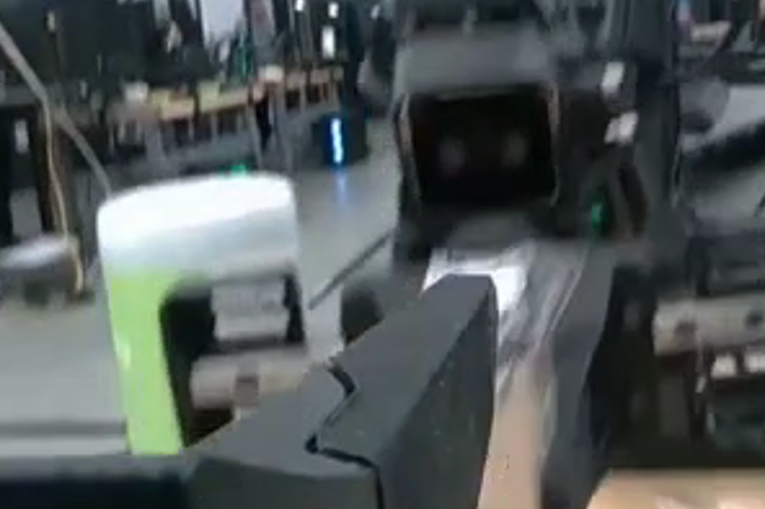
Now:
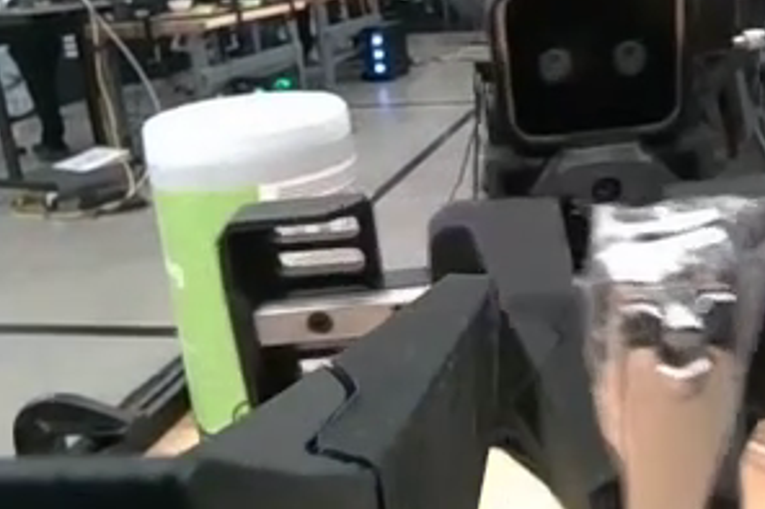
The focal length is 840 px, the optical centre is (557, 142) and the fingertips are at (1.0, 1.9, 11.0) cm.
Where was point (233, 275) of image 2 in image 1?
[173, 336]
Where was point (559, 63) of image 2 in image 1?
[455, 155]
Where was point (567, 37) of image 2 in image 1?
[461, 134]
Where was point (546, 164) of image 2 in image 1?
[445, 240]
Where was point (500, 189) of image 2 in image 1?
[405, 261]
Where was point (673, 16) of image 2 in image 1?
[547, 116]
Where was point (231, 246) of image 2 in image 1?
[171, 309]
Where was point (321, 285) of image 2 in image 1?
[250, 346]
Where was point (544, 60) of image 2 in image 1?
[442, 154]
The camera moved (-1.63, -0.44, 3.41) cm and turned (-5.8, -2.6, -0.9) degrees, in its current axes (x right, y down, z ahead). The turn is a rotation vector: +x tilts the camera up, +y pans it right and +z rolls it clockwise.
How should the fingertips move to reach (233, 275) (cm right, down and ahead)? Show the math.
Same point in image 1: (173, 336)
Lens distortion: small
Without the rotation = (173, 336) rotated by (5.8, 2.6, 0.9) degrees = (222, 240)
Shift in y = 240 − 275 = -35 px
Pixels from centre = 240 − 142 = 98 px
Depth = (focal length × move down − pixels from centre × move ahead) ÷ shift = (840 × (-0.44) − 98 × 3.41) ÷ (-35) = (-369.6 − 334.18) ÷ (-35) = -703.78 ÷ (-35) = 20.1 cm
Right of the camera = (x − centre x) × depth ÷ focal length = (233 − 557) × 20.1 ÷ 840 = -7.8 cm
Down from the camera = (y − centre y) × depth ÷ focal length = (275 − 142) × 20.1 ÷ 840 = 3.2 cm
Offset = (right, down, depth) − fingertips = (-7.8, 3.2, 20.1) − (1.0, 1.9, 11.0) = (-8.8, 1.3, 9.1) cm
Would the fingertips close on that exact spot? no
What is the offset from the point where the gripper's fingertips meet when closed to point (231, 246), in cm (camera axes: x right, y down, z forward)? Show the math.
Same point in image 1: (171, 309)
Lens distortion: small
Without the rotation = (171, 309) rotated by (5.8, 2.6, 0.9) degrees = (220, 214)
Shift in y = 214 − 246 = -32 px
Pixels from centre = 214 − 142 = 72 px
Depth = (focal length × move down − pixels from centre × move ahead) ÷ shift = (840 × (-0.44) − 72 × 3.41) ÷ (-32) = (-369.6 − 245.52) ÷ (-32) = -615.12 ÷ (-32) = 19.2 cm
Right of the camera = (x − centre x) × depth ÷ focal length = (231 − 557) × 19.2 ÷ 840 = -7.5 cm
Down from the camera = (y − centre y) × depth ÷ focal length = (246 − 142) × 19.2 ÷ 840 = 2.4 cm
Offset = (right, down, depth) − fingertips = (-7.5, 2.4, 19.2) − (1.0, 1.9, 11.0) = (-8.5, 0.5, 8.2) cm
Would the fingertips close on that exact spot? no
